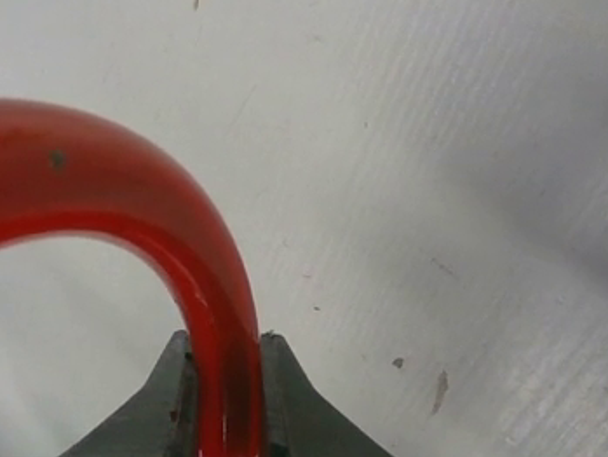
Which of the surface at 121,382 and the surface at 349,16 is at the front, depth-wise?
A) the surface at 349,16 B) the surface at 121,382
A)
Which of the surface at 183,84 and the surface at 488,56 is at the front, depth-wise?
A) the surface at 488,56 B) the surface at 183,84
A)
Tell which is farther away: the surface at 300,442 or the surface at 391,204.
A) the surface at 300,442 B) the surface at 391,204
B)
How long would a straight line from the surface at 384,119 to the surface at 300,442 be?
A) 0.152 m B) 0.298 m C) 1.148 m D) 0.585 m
A)
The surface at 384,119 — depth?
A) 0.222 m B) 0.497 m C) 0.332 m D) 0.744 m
A)
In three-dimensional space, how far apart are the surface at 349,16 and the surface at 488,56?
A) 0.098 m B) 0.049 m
B)
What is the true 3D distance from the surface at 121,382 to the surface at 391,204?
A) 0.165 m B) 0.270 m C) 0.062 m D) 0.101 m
A)
